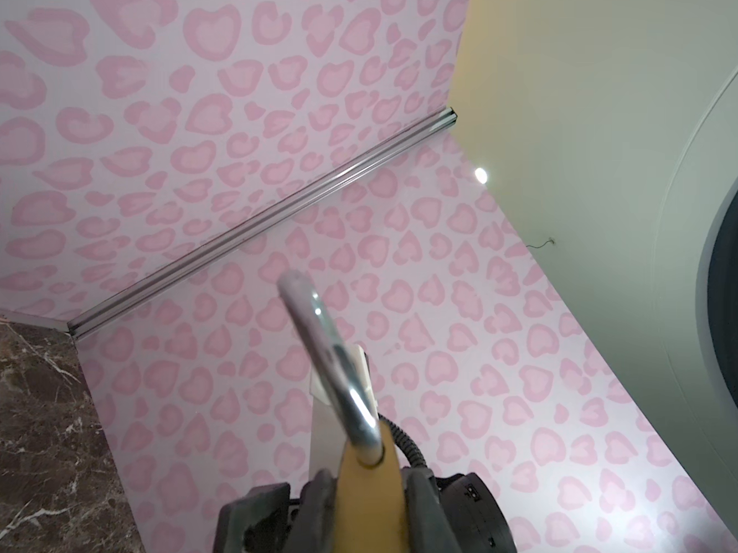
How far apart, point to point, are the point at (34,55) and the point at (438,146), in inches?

Close to 29.1 in.

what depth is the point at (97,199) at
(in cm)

It's about 56.2 cm away.

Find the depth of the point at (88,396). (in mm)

695 mm or so.

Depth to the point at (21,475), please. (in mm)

Depth: 502 mm.

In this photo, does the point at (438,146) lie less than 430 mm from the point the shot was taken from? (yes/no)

No.

